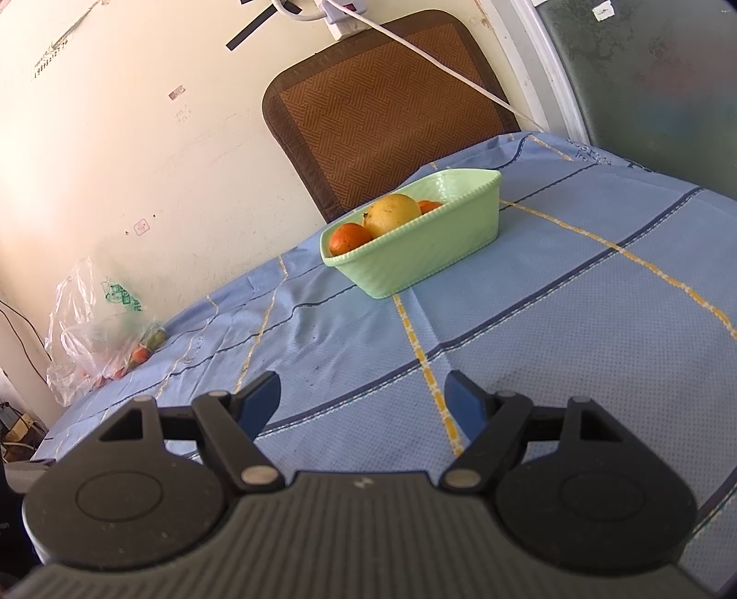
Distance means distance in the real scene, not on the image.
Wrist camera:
Operator: How far is the point at column 490, row 330 located from the point at column 434, row 277? A rough figure will do. Write numbers in words.
Robot: ten centimetres
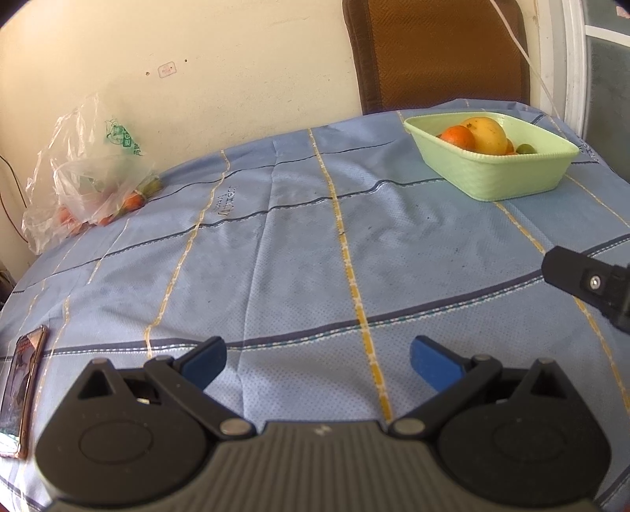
Operator: How far is the point at column 295, row 209 located from the point at column 101, row 318? A rough figure will do. Write numbers in words.
Robot: twenty-three centimetres
